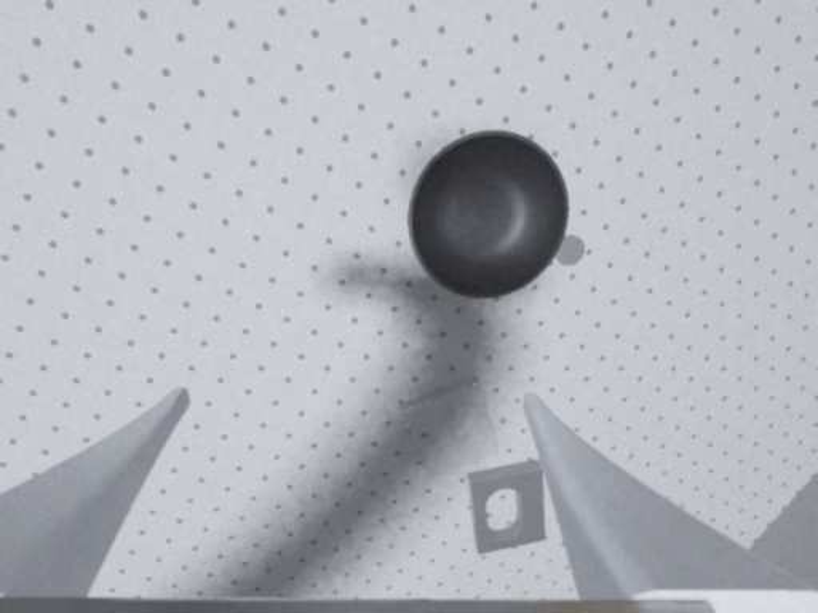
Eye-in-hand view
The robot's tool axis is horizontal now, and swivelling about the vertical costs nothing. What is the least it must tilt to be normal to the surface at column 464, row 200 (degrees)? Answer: 90°
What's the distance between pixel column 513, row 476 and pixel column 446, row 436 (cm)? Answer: 7.8 centimeters
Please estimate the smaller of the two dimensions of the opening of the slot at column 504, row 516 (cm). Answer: 3.4 centimeters
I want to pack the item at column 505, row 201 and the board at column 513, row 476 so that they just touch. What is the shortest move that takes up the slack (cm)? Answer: 17.9 centimeters
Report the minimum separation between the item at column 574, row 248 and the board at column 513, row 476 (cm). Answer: 18.8 centimeters
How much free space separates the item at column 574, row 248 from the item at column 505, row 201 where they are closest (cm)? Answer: 2.5 centimeters
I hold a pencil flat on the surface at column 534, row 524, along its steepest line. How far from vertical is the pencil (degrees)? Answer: 90°
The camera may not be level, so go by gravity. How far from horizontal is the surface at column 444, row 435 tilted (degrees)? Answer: 0°
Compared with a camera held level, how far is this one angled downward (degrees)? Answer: 71°
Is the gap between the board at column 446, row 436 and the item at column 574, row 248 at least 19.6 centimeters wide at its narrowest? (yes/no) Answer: no
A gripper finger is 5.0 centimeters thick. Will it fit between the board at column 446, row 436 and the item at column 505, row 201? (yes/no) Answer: yes
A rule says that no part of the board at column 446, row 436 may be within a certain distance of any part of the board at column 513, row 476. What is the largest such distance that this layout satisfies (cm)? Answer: 1.8 centimeters
